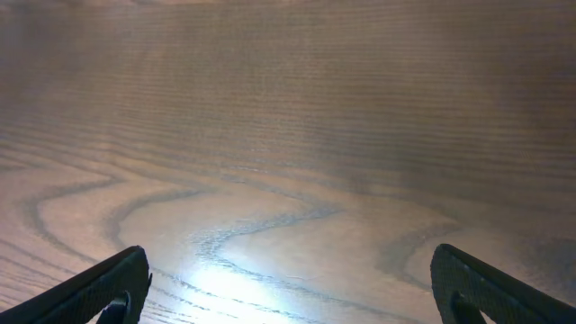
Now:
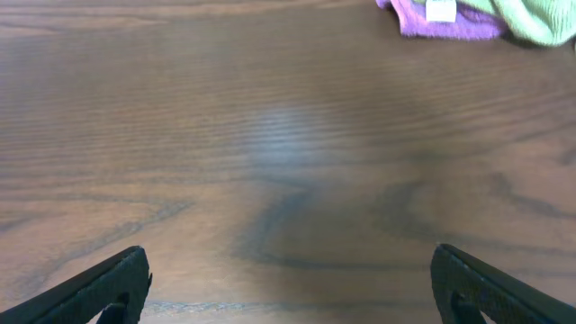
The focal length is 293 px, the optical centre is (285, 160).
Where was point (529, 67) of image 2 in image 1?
out of view
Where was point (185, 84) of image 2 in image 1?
[343, 79]
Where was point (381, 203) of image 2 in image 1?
[540, 256]
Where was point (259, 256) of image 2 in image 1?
[400, 275]
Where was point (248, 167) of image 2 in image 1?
[401, 186]
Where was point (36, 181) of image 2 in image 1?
[207, 158]
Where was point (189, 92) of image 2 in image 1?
[346, 89]
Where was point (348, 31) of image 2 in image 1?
[551, 31]
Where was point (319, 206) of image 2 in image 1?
[469, 242]
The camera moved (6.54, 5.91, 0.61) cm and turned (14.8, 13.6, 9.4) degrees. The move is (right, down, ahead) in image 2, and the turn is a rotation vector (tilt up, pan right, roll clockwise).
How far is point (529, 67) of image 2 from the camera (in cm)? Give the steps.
Match in image 1: out of view, so can't triangulate
Depth by eye ~ 23.6 cm
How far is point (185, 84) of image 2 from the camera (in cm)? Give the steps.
Match in image 1: (343, 79)
Lens distortion: small
Without the rotation = (343, 79) rotated by (-14.8, -13.6, -9.4) degrees = (265, 155)
Shift in x = 265 - 185 = 80 px
Pixels from centre = 265 - 285 = -20 px
Depth = (focal length * move right - pixels from centre * move ahead) / shift = (293 * 6.54 - (-20) * 0.61) / 80 = (1916.22 - (-12.2)) / 80 = 1928.42 / 80 = 24.1 cm
